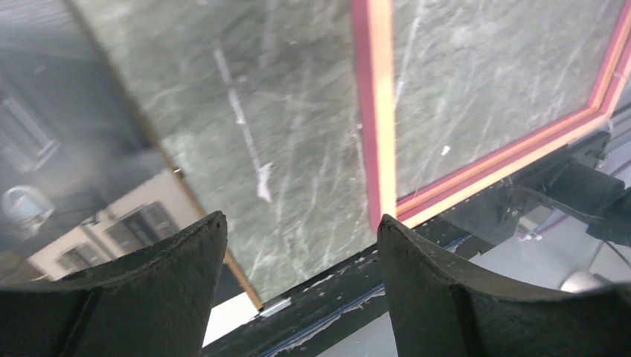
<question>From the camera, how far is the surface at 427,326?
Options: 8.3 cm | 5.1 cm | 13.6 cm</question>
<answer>8.3 cm</answer>
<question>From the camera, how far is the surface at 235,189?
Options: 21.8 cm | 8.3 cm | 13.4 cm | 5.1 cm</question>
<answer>21.8 cm</answer>
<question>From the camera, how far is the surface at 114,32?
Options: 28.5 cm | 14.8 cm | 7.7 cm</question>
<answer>14.8 cm</answer>
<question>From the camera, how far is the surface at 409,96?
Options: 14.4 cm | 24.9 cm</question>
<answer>24.9 cm</answer>
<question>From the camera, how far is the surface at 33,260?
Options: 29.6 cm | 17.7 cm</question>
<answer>17.7 cm</answer>
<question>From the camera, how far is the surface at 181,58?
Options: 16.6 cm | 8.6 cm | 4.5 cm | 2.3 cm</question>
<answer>16.6 cm</answer>
